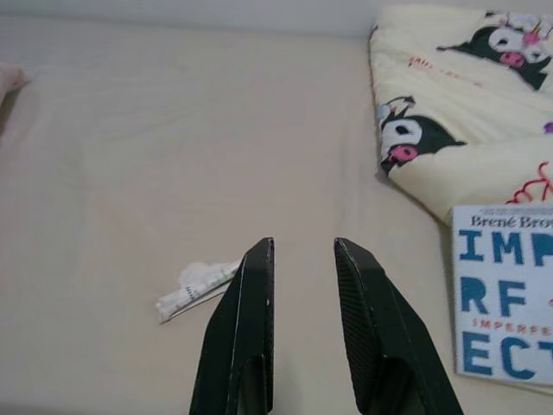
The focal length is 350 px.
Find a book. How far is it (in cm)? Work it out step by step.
Pixel: (505, 294)
Edges: (501, 205), (501, 381)
Apparent size = 381 - 205 = 176 px
Physical size ~ 19.8 cm
Distance from the camera = focal length * physical size / apparent size = 350 * 19.8 / 176 = 39.4 cm
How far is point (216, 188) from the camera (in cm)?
53.3
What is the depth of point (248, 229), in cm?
47.9
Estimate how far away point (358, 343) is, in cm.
8.1
